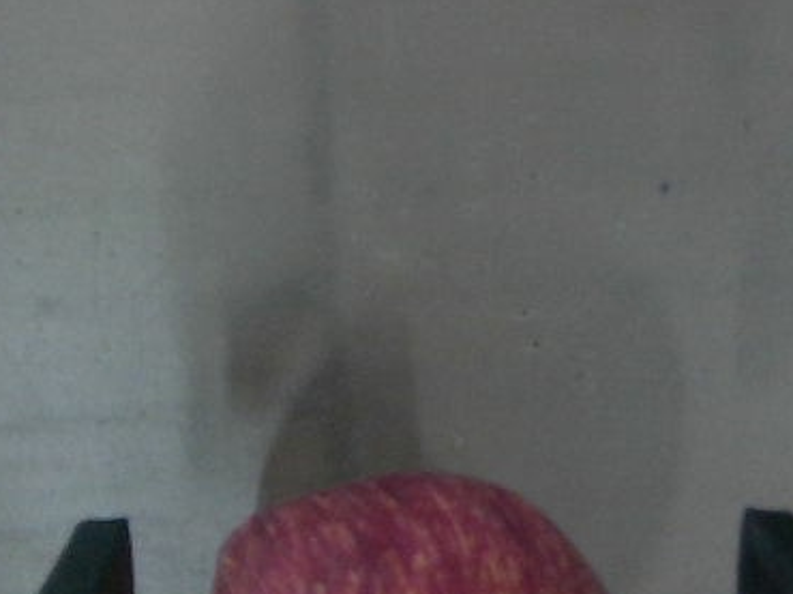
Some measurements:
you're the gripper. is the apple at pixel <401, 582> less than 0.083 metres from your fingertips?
Yes.

